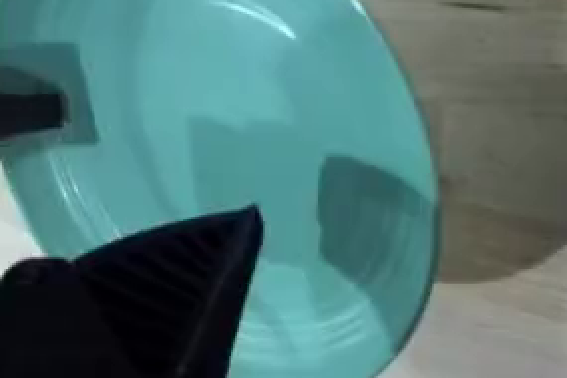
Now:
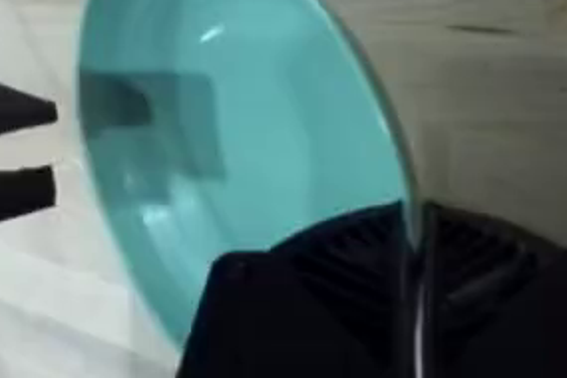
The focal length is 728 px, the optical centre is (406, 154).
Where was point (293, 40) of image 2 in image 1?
[300, 1]
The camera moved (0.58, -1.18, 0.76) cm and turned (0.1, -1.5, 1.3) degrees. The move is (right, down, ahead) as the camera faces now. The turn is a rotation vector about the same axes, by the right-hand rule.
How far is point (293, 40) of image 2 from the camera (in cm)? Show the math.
Match in image 1: (300, 1)
Lens distortion: small
Without the rotation = (300, 1) rotated by (-0.1, 1.5, -1.3) degrees = (316, 5)
Disparity in y = 5 − 40 = -35 px
Pixels from centre = 5 − 154 = -149 px
Depth = (focal length × move down − pixels from centre × move ahead) ÷ disparity = (728 × (-1.18) − (-149) × 0.76) ÷ (-35) = (-859.04 − (-113.24)) ÷ (-35) = -745.8 ÷ (-35) = 21.3 cm
